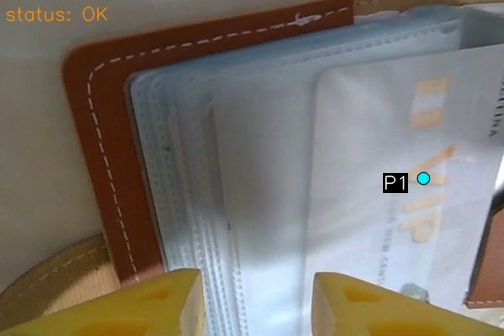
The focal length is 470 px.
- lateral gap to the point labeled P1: Right: 0.038 metres
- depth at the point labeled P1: 0.108 metres
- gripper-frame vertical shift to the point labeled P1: Up: 0.013 metres
